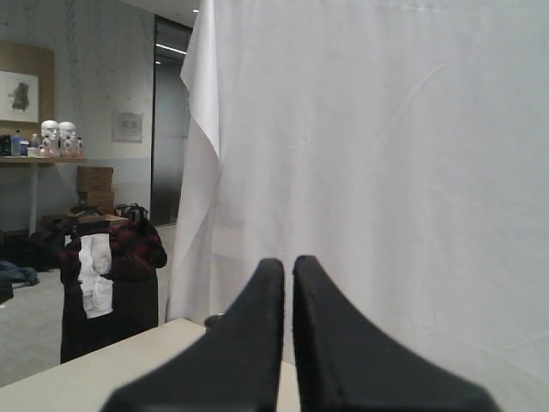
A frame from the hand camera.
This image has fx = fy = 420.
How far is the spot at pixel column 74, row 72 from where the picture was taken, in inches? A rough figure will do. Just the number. 176
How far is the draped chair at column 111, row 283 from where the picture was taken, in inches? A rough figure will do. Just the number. 45
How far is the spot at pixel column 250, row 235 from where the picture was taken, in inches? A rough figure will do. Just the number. 39
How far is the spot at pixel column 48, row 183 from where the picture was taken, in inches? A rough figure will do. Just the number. 172
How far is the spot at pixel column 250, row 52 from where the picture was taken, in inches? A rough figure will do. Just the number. 39
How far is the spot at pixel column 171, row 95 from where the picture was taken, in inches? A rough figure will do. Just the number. 212
